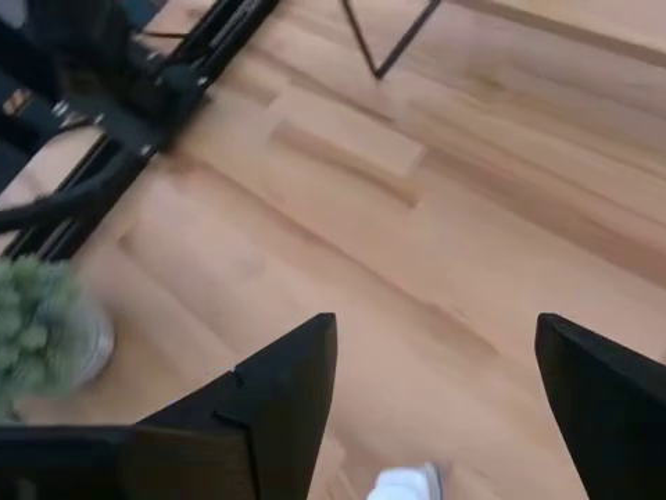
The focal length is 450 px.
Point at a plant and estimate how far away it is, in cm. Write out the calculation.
Position in the image: (18, 335)
Edges: (23, 257), (23, 395)
Span in the image = 395 - 257 = 138 px
True span ~ 12.0 cm
Depth = focal length * true span / span in the image = 450 * 12.0 / 138 = 39.1 cm
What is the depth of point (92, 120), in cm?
54.6
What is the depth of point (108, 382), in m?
0.461
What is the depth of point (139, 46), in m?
0.563
